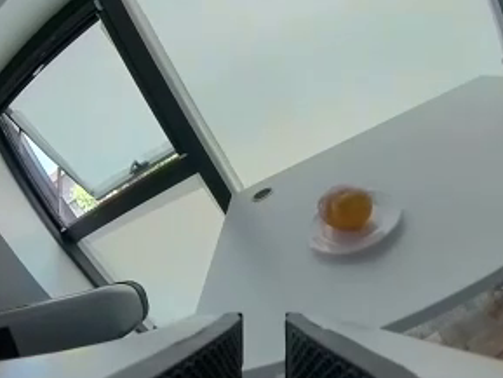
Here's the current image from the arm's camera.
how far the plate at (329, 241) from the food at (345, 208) 6.3 cm
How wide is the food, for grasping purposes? 7.4 cm
